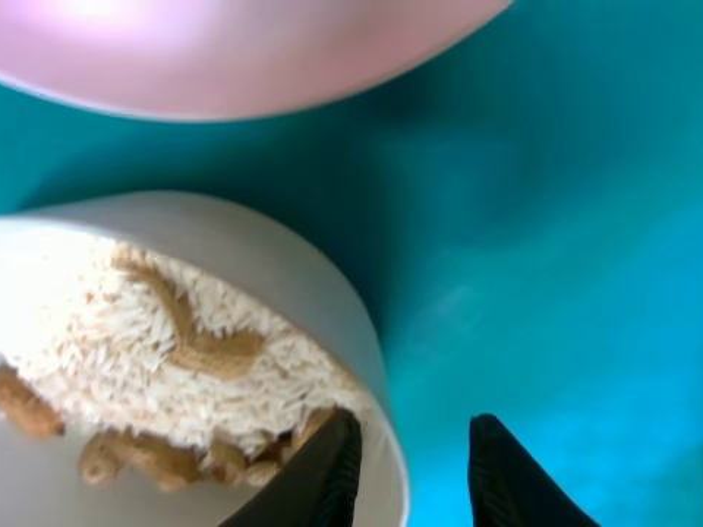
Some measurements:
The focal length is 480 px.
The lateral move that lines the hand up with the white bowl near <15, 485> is 10.4 cm to the left.
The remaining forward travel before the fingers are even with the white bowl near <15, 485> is 1.4 cm.
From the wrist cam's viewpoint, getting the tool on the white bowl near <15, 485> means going down.
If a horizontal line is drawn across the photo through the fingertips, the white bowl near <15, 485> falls below it.
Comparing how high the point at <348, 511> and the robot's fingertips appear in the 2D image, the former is lower.
